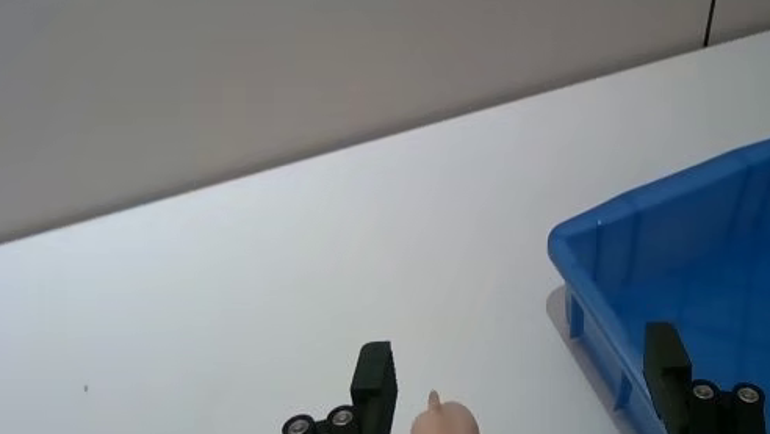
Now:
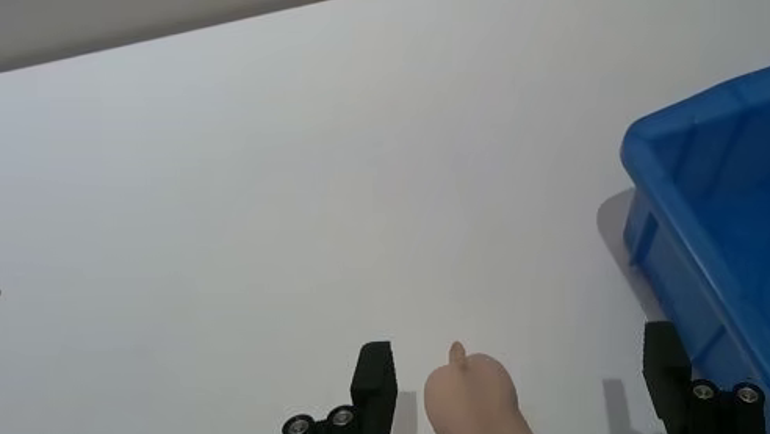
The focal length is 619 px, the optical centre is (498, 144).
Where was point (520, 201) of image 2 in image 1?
[486, 296]
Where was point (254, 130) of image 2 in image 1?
[279, 253]
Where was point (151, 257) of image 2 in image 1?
[201, 355]
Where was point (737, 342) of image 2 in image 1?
[627, 373]
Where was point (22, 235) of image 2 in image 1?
[102, 343]
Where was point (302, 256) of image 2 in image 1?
[318, 347]
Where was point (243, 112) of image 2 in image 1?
[270, 240]
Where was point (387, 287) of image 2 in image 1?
hidden
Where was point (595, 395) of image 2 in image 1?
out of view
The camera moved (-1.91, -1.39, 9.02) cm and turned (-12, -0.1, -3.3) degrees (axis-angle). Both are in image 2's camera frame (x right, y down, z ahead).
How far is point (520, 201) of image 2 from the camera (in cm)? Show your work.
Same point in image 1: (486, 296)
Lens distortion: small
With the camera's turn undone = (486, 296) rotated by (12, 0.1, 3.3) degrees = (483, 163)
Disparity in y = 163 − 201 = -38 px
Pixels from centre = 163 − 144 = 19 px
Depth = (focal length × move down − pixels from centre × move ahead) / disparity = (619 × (-1.39) − 19 × 9.02) / (-38) = (-860.41 − 171.38) / (-38) = -1031.79 / (-38) = 27.2 cm
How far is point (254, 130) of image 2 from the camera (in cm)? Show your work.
Same point in image 1: (279, 253)
Lens distortion: small
With the camera's turn undone = (279, 253) rotated by (12, 0.1, 3.3) degrees = (281, 110)
Disparity in x = 281 − 254 = 27 px
Pixels from centre = 281 − 498 = -217 px
Depth = (focal length × move right − pixels from centre × move ahead) / disparity = (619 × (-1.91) − (-217) × 9.02) / 27 = (-1182.29 − (-1957.34)) / 27 = 775.05 / 27 = 28.7 cm
